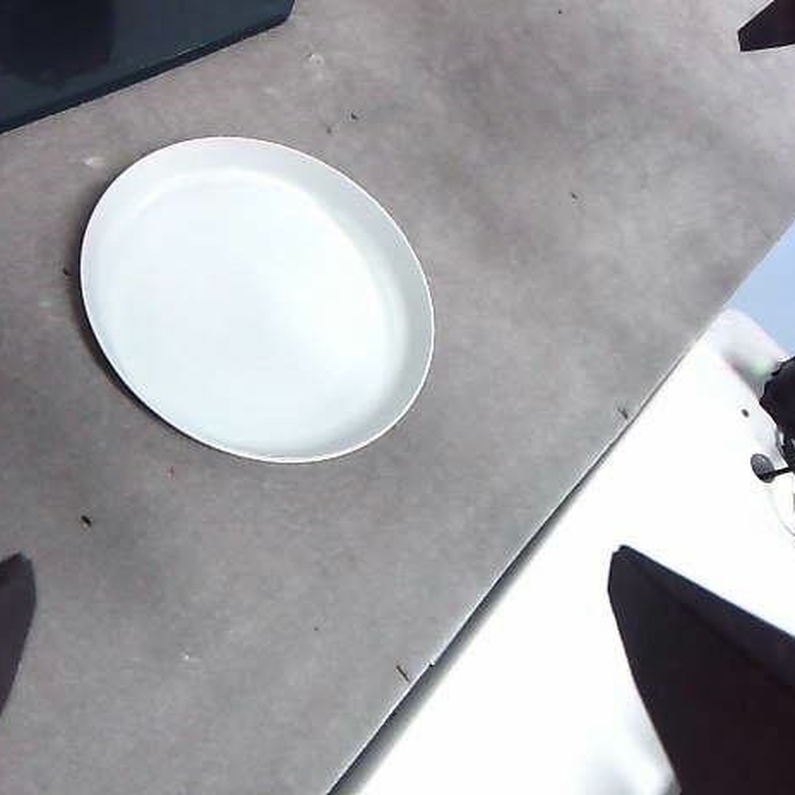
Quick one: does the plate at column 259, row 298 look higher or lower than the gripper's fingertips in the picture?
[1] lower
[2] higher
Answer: 2
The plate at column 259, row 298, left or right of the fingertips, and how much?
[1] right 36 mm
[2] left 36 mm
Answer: 2
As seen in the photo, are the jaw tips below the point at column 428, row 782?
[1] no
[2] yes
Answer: 1
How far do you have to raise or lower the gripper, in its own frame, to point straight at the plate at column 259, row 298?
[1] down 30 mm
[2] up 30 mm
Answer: 1
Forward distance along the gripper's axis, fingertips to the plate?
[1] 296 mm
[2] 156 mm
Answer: 1
